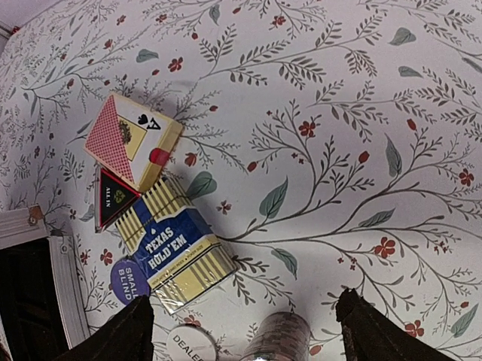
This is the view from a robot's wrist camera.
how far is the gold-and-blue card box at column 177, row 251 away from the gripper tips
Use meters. approx 0.097 m
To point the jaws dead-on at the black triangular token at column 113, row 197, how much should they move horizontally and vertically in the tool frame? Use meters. It's 0.120 m left and 0.021 m down in the gripper's frame.
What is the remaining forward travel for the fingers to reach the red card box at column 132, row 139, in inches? Around 5.4 in to go.
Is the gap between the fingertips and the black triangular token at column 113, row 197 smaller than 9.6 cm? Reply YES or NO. NO
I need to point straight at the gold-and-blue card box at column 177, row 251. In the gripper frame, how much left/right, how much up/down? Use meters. Move 0.048 m left and 0.036 m down.
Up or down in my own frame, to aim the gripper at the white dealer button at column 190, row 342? In the end effector's frame, pointing straight at the white dealer button at column 190, row 342 requires the gripper to move down.
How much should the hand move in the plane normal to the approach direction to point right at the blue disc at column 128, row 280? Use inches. To center the blue disc at column 128, row 280 on the tool axis, the gripper moves 4.1 in left and 3.3 in down.
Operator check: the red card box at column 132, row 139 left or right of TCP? From what I can see, left.
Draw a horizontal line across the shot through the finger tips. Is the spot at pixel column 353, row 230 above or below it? In the shot, the spot at pixel column 353, row 230 is above the finger tips.
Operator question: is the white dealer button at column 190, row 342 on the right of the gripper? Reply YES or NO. NO
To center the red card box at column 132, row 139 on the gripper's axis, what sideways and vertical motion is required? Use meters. The alignment correction needed for the red card box at column 132, row 139 in the gripper frame is 0.094 m left and 0.031 m up.
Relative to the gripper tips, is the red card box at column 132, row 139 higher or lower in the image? In the image, the red card box at column 132, row 139 appears higher than the gripper tips.
